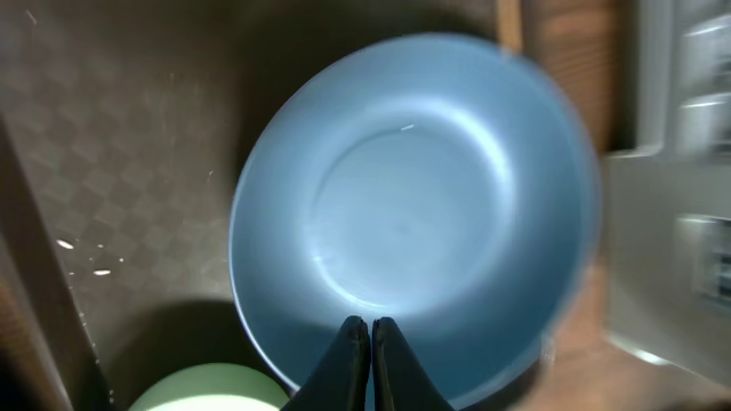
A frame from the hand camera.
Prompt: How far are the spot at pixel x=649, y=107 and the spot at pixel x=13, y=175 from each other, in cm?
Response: 35.3

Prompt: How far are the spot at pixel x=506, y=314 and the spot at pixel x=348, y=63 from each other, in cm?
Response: 16.8

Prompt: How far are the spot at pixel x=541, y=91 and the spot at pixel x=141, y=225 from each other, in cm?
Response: 21.8

